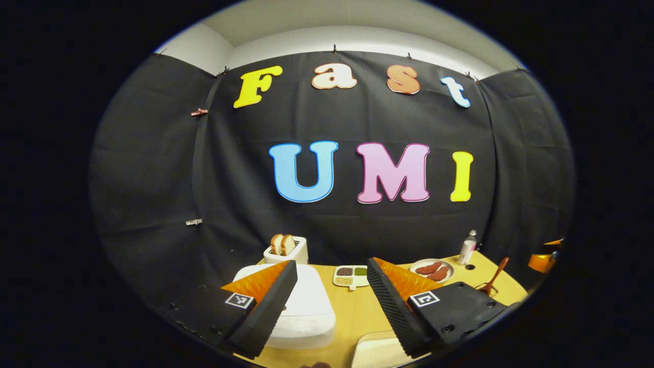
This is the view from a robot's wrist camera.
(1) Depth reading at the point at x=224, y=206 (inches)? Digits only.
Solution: 31.1
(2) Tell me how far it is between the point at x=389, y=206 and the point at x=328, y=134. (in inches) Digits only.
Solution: 18.9
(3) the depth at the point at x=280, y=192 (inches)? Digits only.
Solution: 30.6
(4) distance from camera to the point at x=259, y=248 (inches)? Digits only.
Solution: 31.4
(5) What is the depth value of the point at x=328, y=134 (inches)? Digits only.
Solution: 28.9
